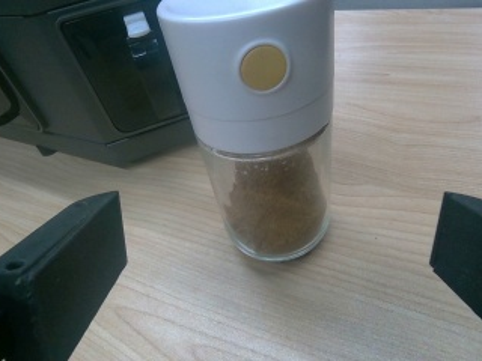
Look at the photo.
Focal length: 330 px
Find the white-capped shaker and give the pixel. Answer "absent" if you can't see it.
<268, 128>
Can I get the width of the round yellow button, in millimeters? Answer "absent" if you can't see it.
14 millimetres
